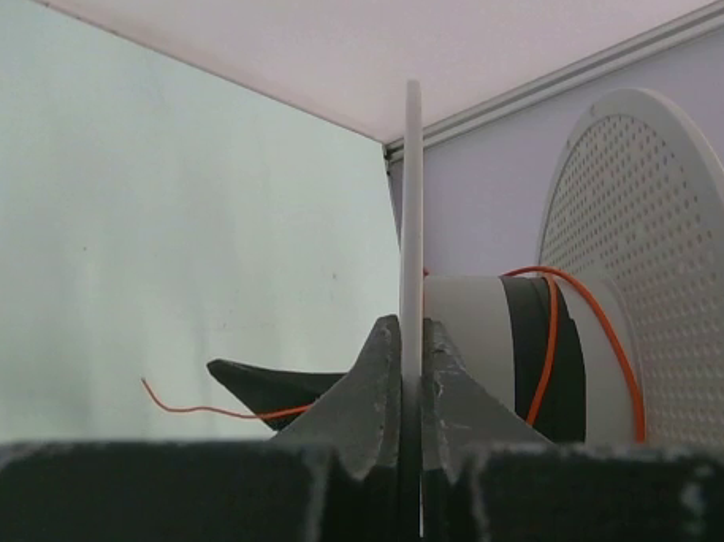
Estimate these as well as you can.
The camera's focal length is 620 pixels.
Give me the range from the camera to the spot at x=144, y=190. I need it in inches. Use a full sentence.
The z-distance from the camera to the spot at x=144, y=190 is 25.3 inches.
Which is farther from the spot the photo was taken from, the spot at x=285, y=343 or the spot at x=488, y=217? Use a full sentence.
In terms of distance to the camera, between the spot at x=285, y=343 and the spot at x=488, y=217 the larger belongs to the spot at x=488, y=217.
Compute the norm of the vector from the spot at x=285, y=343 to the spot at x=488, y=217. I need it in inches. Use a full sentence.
Measured in 3D, the distance from the spot at x=285, y=343 to the spot at x=488, y=217 is 17.0 inches.
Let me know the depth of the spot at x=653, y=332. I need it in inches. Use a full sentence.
The camera is separated from the spot at x=653, y=332 by 5.8 inches.
